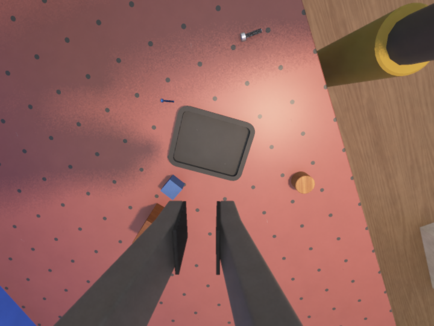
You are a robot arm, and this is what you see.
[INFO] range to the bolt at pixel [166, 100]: 32.4cm
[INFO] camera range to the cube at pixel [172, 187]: 34.0cm
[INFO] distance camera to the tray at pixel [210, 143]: 34.3cm
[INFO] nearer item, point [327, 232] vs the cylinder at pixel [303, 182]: The cylinder at pixel [303, 182]
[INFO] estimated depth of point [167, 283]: 42.5cm
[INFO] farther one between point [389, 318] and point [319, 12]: Point [319, 12]
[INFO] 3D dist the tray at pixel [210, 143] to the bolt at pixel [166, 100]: 9.4cm
